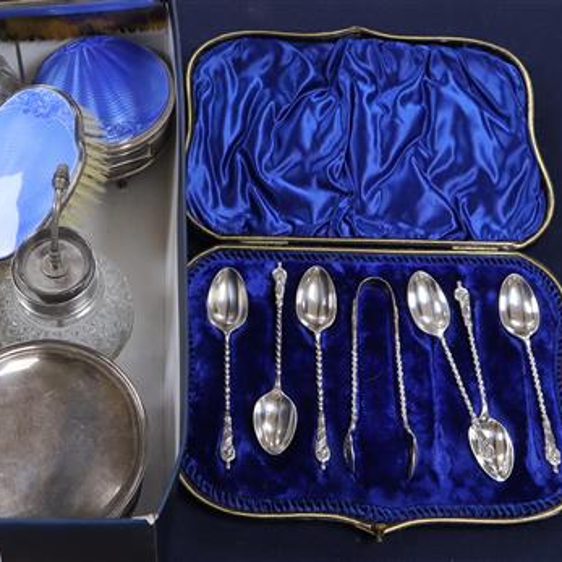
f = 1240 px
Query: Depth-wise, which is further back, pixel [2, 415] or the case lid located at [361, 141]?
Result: case lid located at [361, 141]
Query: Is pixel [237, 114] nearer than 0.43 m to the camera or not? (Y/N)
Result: N
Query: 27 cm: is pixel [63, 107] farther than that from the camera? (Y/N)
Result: Y
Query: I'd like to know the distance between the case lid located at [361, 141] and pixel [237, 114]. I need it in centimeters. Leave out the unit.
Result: 7.1
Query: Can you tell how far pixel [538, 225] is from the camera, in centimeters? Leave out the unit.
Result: 66.3
